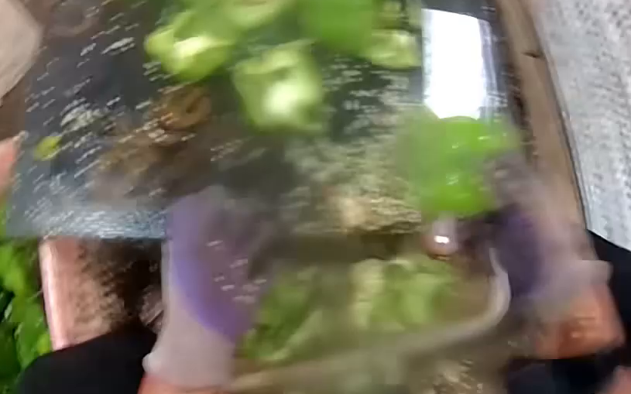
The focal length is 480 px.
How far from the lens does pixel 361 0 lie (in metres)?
0.502

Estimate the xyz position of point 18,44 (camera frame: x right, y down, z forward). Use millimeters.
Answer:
(-601, -311, 799)

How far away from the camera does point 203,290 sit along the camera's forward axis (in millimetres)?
351

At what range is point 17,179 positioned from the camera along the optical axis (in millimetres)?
495

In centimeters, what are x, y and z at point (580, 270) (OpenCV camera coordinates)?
(18.6, 5.2, 29.4)

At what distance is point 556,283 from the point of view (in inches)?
11.78

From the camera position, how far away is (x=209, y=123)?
514 millimetres

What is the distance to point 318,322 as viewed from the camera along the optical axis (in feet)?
1.923

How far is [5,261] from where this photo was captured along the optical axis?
614 millimetres

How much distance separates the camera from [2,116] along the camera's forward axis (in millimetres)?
825

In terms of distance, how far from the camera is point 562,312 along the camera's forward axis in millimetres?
301
